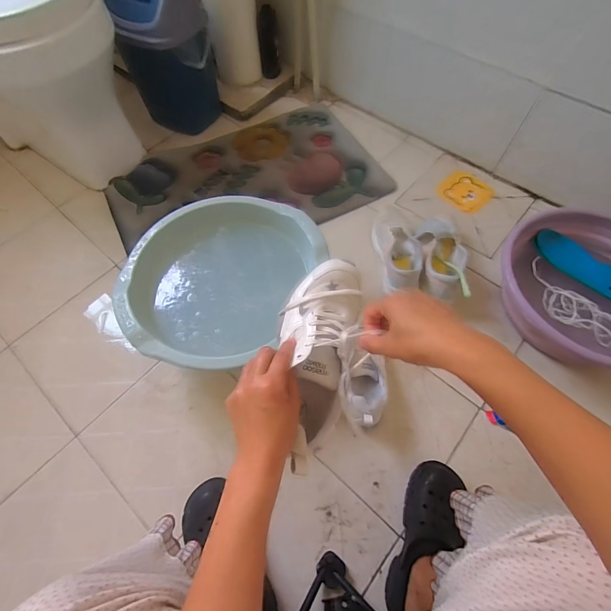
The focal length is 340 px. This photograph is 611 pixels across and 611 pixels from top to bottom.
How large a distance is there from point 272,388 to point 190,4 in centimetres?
101.4

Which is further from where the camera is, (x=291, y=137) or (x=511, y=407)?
(x=291, y=137)

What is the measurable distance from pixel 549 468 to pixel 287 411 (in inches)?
8.70

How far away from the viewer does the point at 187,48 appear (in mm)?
896

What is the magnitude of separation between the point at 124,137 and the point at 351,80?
722mm

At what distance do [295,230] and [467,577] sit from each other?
601 mm

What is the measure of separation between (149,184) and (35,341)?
0.507 m

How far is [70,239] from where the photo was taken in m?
0.914

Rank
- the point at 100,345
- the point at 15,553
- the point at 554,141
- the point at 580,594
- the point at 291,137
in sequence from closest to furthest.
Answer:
1. the point at 580,594
2. the point at 15,553
3. the point at 100,345
4. the point at 554,141
5. the point at 291,137

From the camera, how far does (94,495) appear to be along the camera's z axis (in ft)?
2.080

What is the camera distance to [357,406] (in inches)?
25.16

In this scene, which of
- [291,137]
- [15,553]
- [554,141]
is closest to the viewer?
[15,553]

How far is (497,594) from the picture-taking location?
277 millimetres

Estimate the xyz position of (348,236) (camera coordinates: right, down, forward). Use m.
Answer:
(0.116, -0.187, 0.915)

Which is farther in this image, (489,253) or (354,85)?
(354,85)

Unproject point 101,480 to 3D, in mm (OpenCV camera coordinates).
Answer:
(-391, 336, 647)

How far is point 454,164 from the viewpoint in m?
1.003

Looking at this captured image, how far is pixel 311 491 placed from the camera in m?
0.656

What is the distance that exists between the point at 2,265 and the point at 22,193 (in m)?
0.251

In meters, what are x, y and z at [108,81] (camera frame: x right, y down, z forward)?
(-0.472, -0.536, 0.807)

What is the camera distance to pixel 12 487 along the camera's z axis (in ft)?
2.170

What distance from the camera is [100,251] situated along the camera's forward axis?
3.000ft

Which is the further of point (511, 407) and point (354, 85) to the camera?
point (354, 85)
